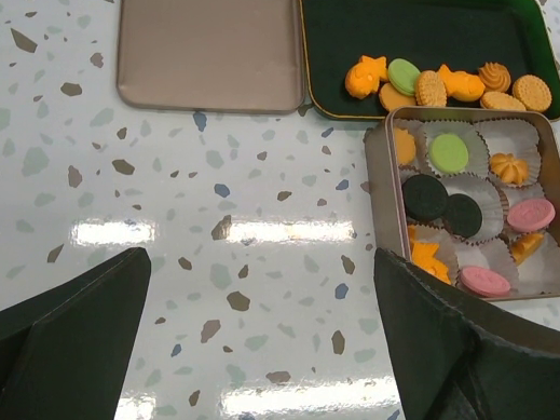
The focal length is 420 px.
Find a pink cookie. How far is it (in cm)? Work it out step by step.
Location: (531, 215)
Edge pixels: (509, 223), (553, 208)
Size in pixels = sqrt((553 - 509)^2 + (223 - 208)^2) = 46 px
True size: about 4.5 cm
Distance from the camera = focal length * true size / size in pixels = 420 * 4.5 / 46 = 41.1 cm
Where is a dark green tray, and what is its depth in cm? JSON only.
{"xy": [428, 23], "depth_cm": 50.4}
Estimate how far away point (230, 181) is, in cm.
40.1
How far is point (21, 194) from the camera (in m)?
0.360
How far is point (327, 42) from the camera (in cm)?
46.6
